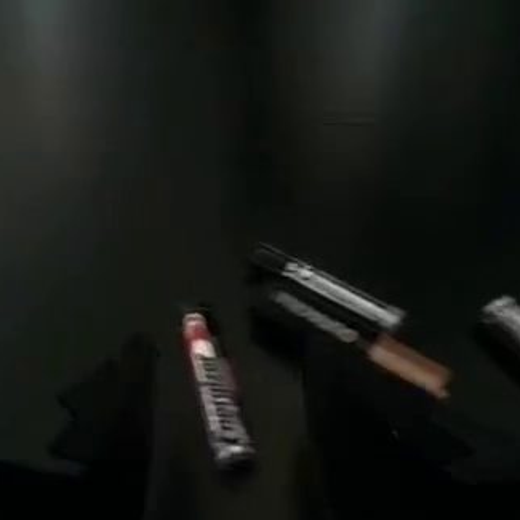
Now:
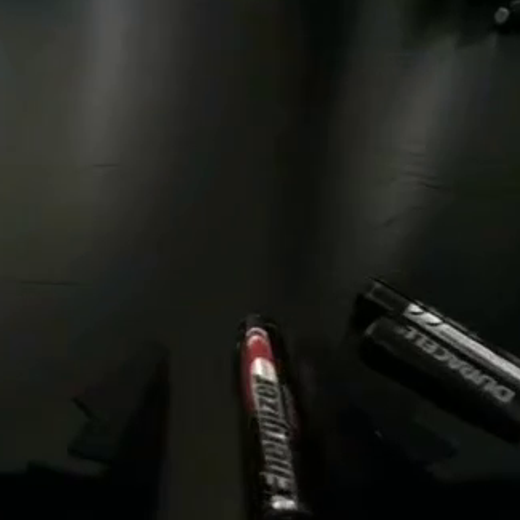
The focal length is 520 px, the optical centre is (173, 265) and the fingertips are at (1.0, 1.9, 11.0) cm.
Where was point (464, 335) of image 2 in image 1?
[331, 282]
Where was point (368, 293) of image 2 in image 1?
[254, 259]
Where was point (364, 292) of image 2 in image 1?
[251, 258]
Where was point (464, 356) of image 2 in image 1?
[326, 303]
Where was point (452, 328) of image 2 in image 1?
[321, 278]
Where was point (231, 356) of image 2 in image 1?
[177, 338]
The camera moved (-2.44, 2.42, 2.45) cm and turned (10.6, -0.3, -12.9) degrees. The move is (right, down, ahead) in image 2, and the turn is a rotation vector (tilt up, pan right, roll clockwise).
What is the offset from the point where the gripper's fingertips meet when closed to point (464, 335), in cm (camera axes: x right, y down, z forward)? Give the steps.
In image 1: (331, 282)
Lens distortion: small
Without the rotation = (331, 282) rotated by (-10.6, 0.3, 12.9) degrees = (320, 416)
Parallax in x = 320 − 464 = -144 px
Pixels from centre = 320 − 173 = 147 px
Depth = (focal length × move right − pixels from centre × move ahead) ÷ parallax = (520 × (-2.44) − 147 × 2.45) ÷ (-144) = (-1268.8 − 360.15) ÷ (-144) = -1628.95 ÷ (-144) = 11.3 cm
Right of the camera = (x − centre x) × depth ÷ focal length = (464 − 173) × 11.3 ÷ 520 = 6.3 cm
Down from the camera = (y − centre y) × depth ÷ focal length = (335 − 265) × 11.3 ÷ 520 = 1.5 cm
Offset = (right, down, depth) − fingertips = (6.3, 1.5, 11.3) − (1.0, 1.9, 11.0) = (5.3, -0.4, 0.3) cm
Would the fingertips close on that exact spot? no
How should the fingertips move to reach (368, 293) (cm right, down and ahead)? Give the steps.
In image 1: (254, 259)
Lens distortion: small
Without the rotation = (254, 259) rotated by (-10.6, 0.3, 12.9) degrees = (247, 374)
Parallax in x = 247 − 368 = -121 px
Pixels from centre = 247 − 173 = 74 px
Depth = (focal length × move right − pixels from centre × move ahead) ÷ parallax = (520 × (-2.44) − 74 × 2.45) ÷ (-121) = (-1268.8 − 181.3) ÷ (-121) = -1450.1 ÷ (-121) = 12.0 cm
Right of the camera = (x − centre x) × depth ÷ focal length = (368 − 173) × 12.0 ÷ 520 = 4.5 cm
Down from the camera = (y − centre y) × depth ÷ focal length = (293 − 265) × 12.0 ÷ 520 = 0.6 cm
Offset = (right, down, depth) − fingertips = (4.5, 0.6, 12.0) − (1.0, 1.9, 11.0) = (3.5, -1.3, 1.0) cm
Would the fingertips close on that exact spot? maybe
